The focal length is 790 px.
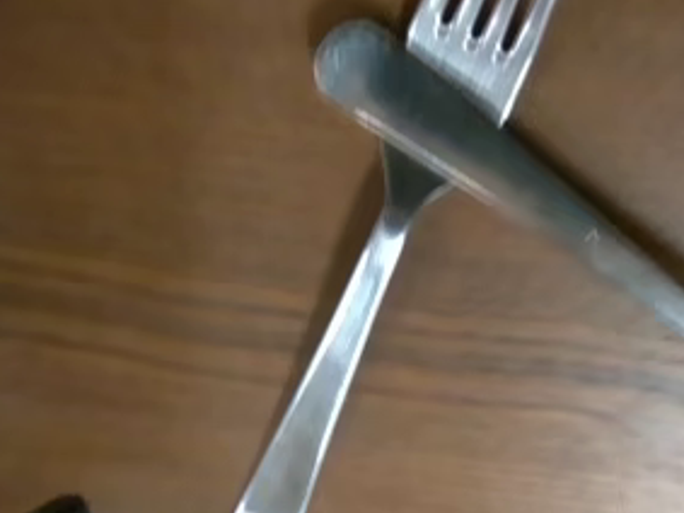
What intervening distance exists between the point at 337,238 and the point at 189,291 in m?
0.042

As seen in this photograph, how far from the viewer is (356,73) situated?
169 mm

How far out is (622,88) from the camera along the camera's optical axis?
15.8 cm

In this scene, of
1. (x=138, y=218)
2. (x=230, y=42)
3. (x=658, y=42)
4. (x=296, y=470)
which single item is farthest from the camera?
(x=296, y=470)

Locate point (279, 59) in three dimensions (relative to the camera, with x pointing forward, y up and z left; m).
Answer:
(0.173, 0.043, 0.013)

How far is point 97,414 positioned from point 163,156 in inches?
3.15

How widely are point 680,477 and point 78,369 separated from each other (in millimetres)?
161

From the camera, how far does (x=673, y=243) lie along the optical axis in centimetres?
16.9

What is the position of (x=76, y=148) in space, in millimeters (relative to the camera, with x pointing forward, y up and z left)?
(194, 25, 61)

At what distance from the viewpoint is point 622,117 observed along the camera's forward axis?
161mm

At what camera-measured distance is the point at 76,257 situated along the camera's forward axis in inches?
8.12

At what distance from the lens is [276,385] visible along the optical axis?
20.9 cm

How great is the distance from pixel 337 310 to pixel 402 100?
5.6 centimetres

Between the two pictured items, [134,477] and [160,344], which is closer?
[160,344]

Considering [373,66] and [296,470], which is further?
[296,470]

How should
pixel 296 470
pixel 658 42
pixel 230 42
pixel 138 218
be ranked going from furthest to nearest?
1. pixel 296 470
2. pixel 138 218
3. pixel 230 42
4. pixel 658 42

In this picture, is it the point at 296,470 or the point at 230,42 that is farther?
the point at 296,470

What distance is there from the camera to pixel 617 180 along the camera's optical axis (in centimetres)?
16.6

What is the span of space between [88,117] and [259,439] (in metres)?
0.093

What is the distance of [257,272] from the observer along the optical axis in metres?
0.196

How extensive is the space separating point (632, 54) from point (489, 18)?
0.100 ft

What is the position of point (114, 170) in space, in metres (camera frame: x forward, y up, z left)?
(0.194, 0.020, 0.052)

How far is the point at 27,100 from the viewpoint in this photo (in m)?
0.191
